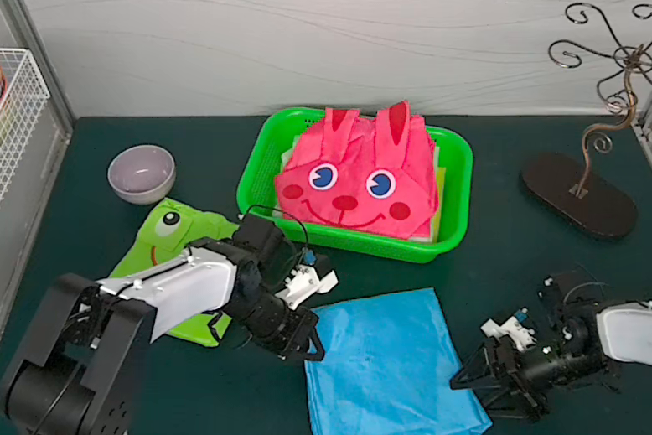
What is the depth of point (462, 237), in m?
0.949
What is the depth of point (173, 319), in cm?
58.5
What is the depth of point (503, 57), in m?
1.172
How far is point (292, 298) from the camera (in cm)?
83.7
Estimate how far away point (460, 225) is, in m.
0.960
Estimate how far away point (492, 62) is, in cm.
118.6
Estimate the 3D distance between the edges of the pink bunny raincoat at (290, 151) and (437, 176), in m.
0.259
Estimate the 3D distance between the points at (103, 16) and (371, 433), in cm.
80.9
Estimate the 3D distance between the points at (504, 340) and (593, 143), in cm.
38.9
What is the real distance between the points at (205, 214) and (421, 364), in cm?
44.8
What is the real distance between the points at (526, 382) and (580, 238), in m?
0.360
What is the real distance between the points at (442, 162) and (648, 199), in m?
0.393
